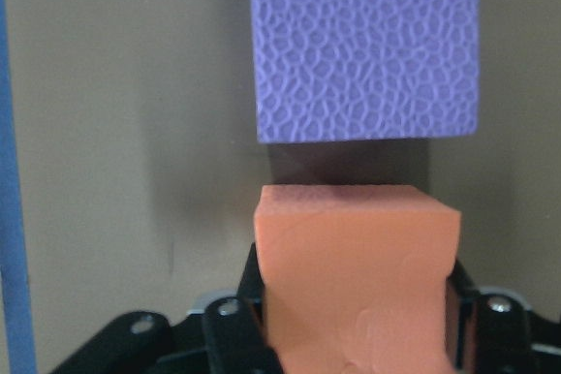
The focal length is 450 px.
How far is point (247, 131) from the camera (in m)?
0.18
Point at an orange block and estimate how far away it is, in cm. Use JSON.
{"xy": [353, 283], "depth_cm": 12.7}
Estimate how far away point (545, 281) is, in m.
0.20
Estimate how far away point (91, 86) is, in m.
0.17
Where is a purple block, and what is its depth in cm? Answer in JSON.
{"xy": [366, 32], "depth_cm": 11.5}
